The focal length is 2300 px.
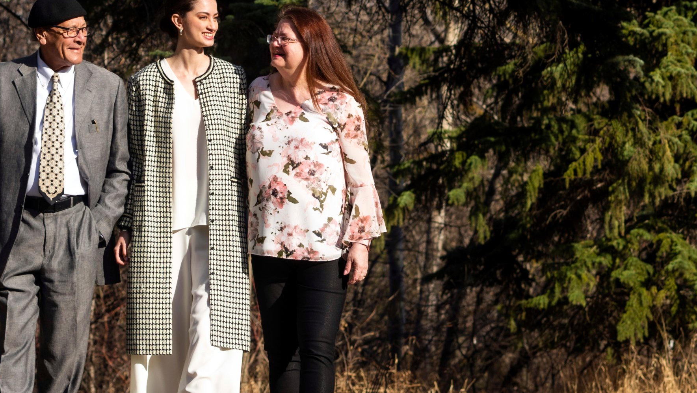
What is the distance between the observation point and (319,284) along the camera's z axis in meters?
8.93

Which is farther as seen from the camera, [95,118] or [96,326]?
[96,326]

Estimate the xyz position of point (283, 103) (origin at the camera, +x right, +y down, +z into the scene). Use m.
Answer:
(-0.26, -0.37, 9.20)

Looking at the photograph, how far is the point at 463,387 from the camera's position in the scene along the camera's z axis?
104 ft

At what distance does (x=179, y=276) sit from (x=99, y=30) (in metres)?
12.7

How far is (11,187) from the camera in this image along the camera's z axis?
343 inches

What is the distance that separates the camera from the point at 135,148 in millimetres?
9380

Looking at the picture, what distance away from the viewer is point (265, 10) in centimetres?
1519

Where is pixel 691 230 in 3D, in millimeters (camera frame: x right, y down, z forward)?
(3476, 344, 23362)

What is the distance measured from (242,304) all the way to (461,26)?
10233 mm

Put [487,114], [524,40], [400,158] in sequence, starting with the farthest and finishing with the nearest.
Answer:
[400,158] > [487,114] > [524,40]

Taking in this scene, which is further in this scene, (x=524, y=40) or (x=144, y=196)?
(x=524, y=40)

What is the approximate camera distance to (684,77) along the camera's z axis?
20923mm

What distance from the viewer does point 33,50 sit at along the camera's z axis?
107 ft

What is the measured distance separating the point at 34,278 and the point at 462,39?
1066 cm

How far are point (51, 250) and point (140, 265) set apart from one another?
45cm

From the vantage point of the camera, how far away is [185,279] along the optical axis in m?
9.13

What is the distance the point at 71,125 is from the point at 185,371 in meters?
1.06

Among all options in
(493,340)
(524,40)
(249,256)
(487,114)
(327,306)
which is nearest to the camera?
(327,306)

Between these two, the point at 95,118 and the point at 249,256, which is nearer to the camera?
the point at 95,118

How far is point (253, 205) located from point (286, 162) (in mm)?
249

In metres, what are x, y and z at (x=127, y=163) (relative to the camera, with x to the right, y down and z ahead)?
(-0.89, -0.13, 9.28)

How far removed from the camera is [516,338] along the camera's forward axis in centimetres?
2415
